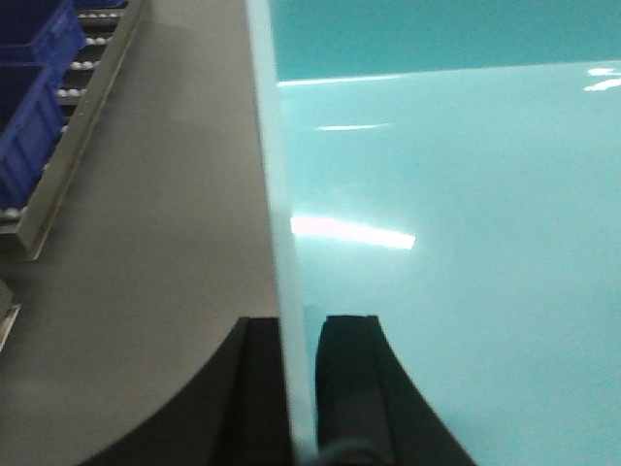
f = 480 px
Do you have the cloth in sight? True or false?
false
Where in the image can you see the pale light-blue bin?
[456, 243]
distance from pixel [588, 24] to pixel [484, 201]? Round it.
9 centimetres
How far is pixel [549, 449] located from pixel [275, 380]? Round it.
11 centimetres
